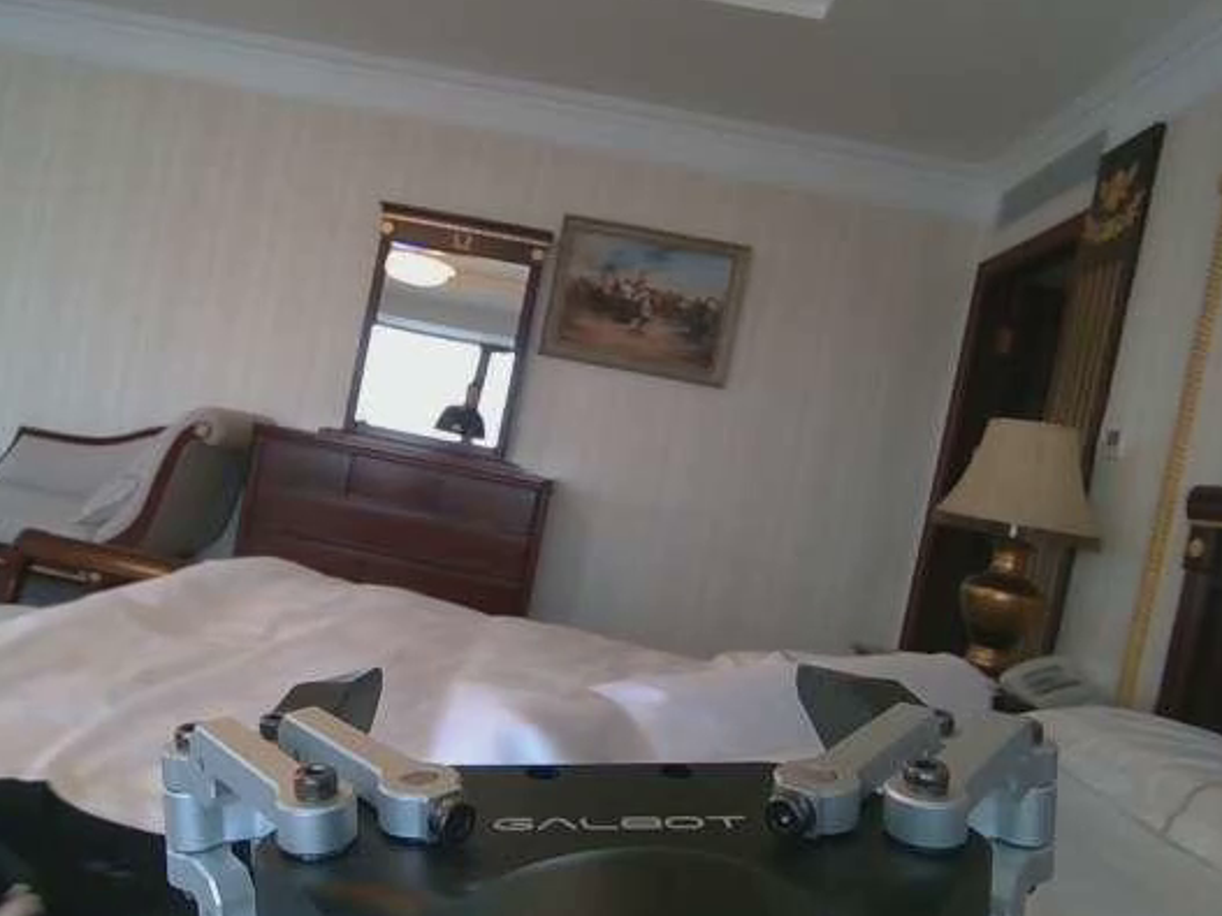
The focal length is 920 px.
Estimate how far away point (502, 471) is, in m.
3.32
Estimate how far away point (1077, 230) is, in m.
2.89
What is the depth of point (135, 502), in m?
3.14
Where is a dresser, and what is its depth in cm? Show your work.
Position in the image: (437, 522)
Edges: (249, 479), (540, 548)
Apparent size = √((540 − 249)² + (548 − 479)²) = 299 px
Real size ≈ 109.9 cm
Distance = focal length × real size ÷ apparent size = 920 × 109.9 ÷ 299 = 338.2 cm
